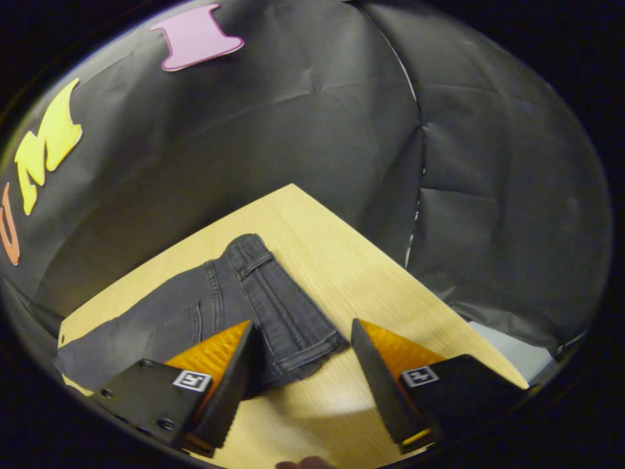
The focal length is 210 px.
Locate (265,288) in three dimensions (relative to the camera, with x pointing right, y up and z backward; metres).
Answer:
(-0.041, -0.055, -0.178)

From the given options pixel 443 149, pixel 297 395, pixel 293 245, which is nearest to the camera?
pixel 297 395

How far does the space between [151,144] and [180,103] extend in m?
0.102

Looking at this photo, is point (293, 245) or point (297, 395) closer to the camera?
point (297, 395)

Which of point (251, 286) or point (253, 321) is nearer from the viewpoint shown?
point (253, 321)

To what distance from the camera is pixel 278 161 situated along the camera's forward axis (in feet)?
1.314

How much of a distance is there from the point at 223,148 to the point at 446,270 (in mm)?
820

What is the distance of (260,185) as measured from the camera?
414 millimetres

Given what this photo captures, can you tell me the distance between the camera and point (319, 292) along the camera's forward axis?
170 millimetres

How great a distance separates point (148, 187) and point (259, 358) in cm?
38.9

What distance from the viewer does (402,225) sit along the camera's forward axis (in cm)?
62.8

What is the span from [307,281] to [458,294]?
2.677ft

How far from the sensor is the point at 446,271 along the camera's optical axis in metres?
0.663

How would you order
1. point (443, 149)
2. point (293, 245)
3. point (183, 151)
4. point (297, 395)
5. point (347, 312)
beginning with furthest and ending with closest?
point (443, 149), point (183, 151), point (293, 245), point (347, 312), point (297, 395)

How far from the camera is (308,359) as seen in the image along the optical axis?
113 millimetres

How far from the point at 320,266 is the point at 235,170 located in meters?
0.297

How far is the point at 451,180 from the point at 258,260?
557mm

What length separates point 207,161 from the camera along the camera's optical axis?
33.6 centimetres

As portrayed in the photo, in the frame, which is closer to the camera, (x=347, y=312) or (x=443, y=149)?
(x=347, y=312)

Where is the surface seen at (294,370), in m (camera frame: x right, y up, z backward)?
(-0.010, -0.100, -0.108)

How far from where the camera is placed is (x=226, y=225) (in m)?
0.358

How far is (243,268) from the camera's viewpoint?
0.212m

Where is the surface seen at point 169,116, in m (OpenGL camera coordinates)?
(-0.250, 0.245, -0.248)
